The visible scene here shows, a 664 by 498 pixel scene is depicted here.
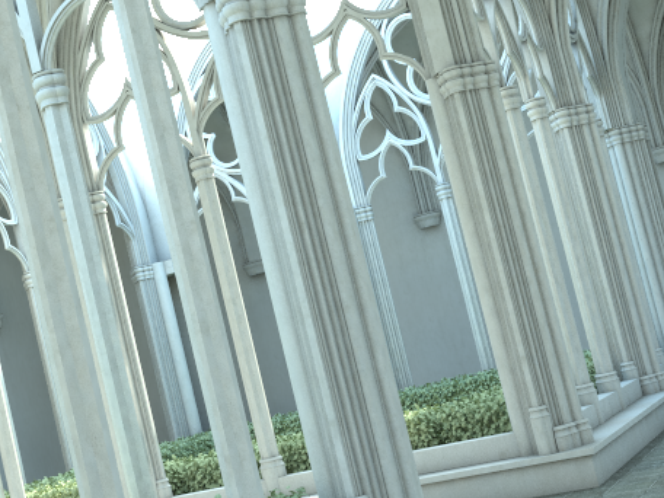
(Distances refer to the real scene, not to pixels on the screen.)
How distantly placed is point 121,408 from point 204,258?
2444mm

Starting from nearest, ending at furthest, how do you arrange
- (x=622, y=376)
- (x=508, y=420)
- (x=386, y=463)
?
(x=386, y=463), (x=508, y=420), (x=622, y=376)

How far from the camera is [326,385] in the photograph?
7878 mm

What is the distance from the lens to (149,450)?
14.0 metres

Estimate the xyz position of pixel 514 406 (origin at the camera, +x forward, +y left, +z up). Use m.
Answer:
(12.38, -1.71, -1.49)

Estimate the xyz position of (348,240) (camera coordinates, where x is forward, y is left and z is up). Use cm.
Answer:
(812, -10, 5)

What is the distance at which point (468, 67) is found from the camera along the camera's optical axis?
1240 cm

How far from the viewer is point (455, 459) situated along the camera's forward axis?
498 inches

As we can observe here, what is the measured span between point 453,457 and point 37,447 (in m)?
14.9

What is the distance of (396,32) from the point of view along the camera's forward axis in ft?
75.6

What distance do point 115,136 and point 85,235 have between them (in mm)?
5475

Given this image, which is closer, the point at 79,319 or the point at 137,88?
the point at 79,319

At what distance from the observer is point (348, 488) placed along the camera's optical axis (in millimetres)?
7831

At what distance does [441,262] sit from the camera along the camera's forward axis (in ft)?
85.2

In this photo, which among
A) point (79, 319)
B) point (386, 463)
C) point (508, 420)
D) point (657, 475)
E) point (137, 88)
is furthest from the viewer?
point (508, 420)

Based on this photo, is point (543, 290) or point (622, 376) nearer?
point (543, 290)

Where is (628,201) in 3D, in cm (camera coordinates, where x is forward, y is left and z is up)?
(1981, -438, 70)

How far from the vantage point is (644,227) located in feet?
64.9

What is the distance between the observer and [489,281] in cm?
1245

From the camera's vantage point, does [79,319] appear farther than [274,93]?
No

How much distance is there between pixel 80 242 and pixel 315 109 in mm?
1939

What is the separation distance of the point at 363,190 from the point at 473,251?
9.66 metres

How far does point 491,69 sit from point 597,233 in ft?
15.2
